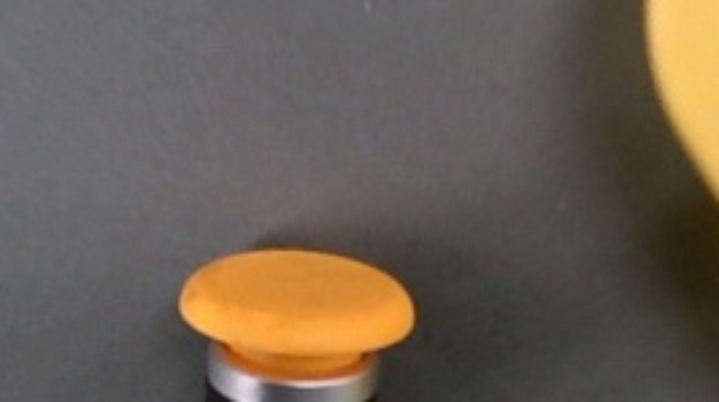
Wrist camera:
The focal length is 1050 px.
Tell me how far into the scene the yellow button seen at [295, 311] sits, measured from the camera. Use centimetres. 16.5 centimetres
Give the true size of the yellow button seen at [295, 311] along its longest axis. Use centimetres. 3.7 centimetres
